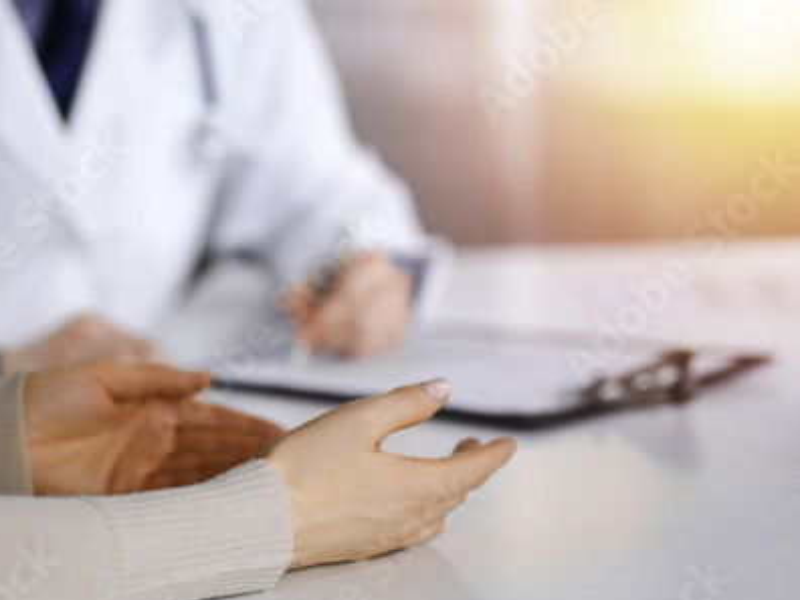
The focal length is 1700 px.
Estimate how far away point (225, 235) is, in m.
1.346
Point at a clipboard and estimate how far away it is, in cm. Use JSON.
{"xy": [508, 372], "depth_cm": 95.1}
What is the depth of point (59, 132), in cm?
112.7
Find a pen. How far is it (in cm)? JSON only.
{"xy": [318, 297], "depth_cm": 112.0}
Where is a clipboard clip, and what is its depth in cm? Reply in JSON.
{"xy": [647, 384], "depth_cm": 89.7}
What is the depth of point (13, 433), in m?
0.762
